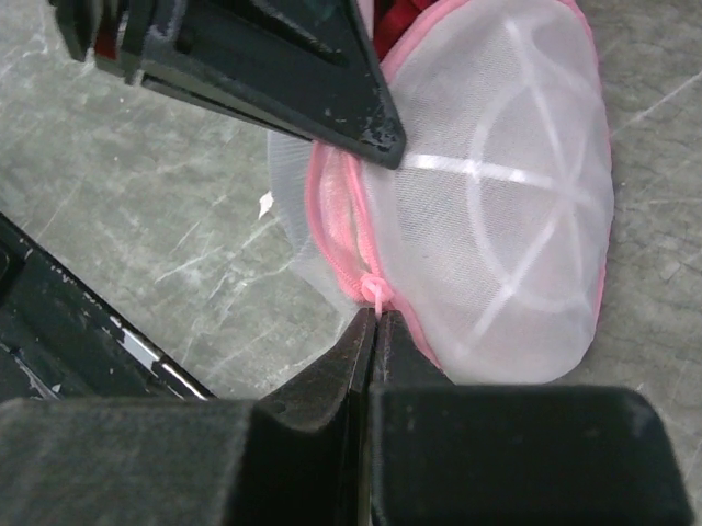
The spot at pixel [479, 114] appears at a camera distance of 15.8 cm.
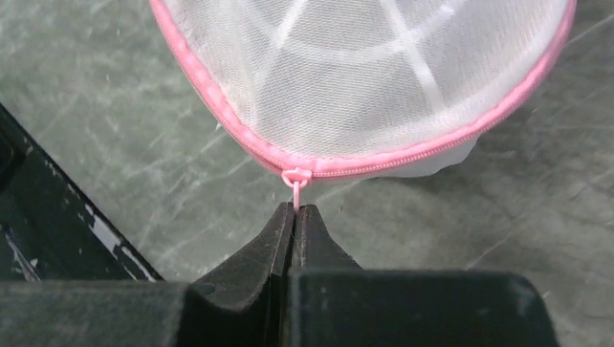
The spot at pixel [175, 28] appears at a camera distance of 15.0 cm.
